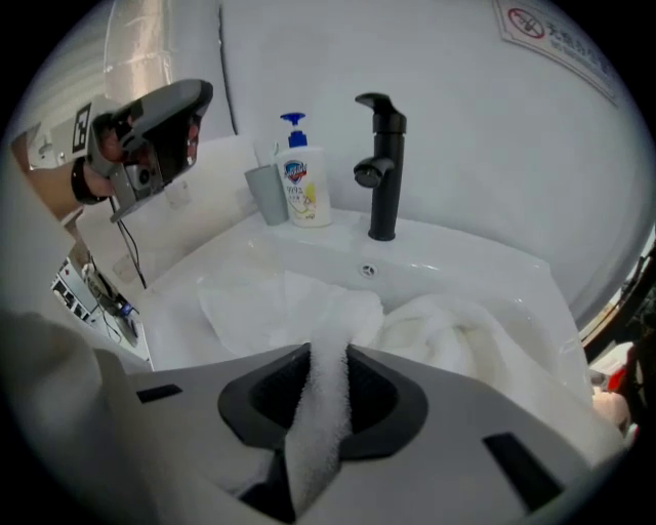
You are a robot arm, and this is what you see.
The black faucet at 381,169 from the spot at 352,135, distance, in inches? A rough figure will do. 9
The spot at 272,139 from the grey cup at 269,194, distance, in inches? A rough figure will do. 9
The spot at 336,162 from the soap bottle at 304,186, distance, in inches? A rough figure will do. 5
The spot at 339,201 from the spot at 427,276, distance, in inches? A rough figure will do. 10
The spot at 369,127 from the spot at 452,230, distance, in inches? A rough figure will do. 10
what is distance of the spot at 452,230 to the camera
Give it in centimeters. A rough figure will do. 23
